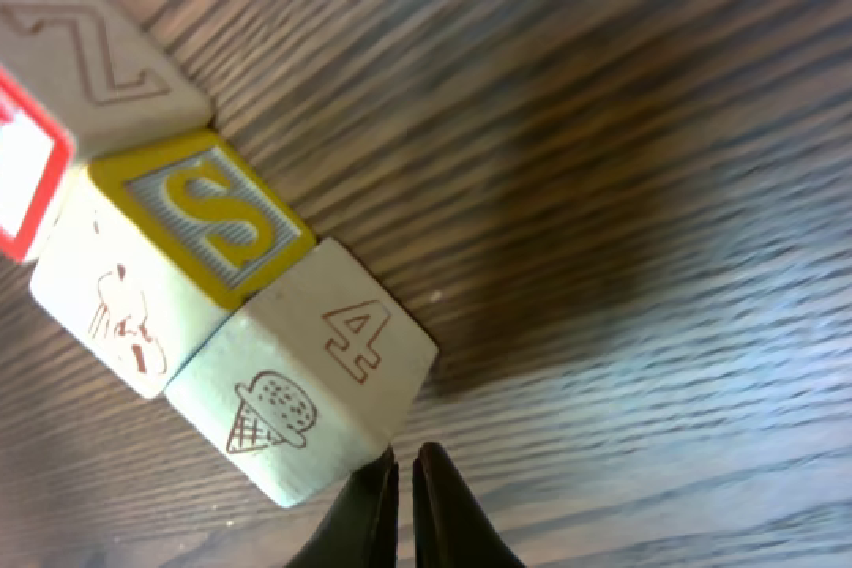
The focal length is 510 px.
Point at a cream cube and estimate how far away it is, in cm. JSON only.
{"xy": [297, 387], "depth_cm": 7.9}
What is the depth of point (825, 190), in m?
0.069
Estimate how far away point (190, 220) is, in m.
0.083
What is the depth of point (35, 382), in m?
0.157
